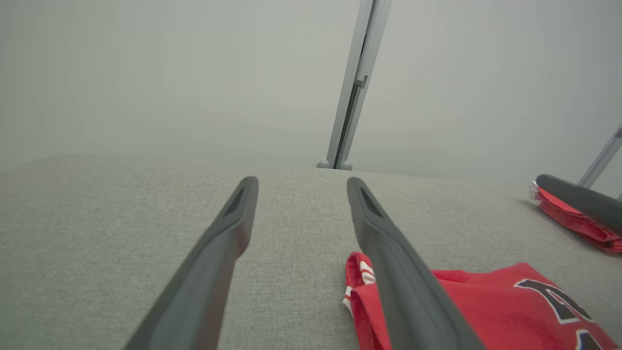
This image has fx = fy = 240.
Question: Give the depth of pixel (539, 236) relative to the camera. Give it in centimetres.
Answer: That's 33.2 centimetres.

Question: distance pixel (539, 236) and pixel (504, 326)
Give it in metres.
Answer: 0.263 metres or so.

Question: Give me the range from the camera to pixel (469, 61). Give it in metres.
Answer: Maybe 0.659 metres.

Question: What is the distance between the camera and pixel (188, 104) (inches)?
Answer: The camera is 24.5 inches from pixel (188, 104).

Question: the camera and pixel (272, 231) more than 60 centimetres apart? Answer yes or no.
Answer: no

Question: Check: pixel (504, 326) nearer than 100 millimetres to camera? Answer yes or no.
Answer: no

